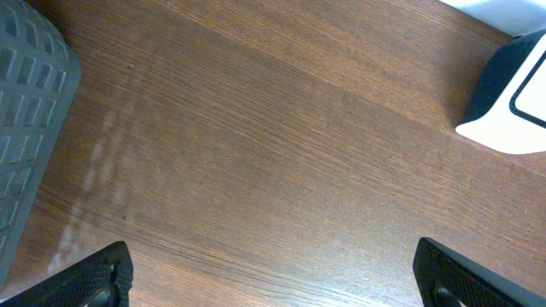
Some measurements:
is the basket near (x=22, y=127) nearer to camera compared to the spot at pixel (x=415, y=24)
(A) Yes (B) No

A

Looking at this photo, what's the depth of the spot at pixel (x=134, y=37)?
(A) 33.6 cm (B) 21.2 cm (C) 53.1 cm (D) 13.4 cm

A

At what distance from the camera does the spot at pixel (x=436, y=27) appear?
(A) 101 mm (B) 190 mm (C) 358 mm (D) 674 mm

C

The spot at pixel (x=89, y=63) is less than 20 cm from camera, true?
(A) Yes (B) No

B

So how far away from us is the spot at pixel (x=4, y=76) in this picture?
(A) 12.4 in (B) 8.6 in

B

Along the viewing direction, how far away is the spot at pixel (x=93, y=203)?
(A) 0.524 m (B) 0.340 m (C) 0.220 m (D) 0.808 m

B

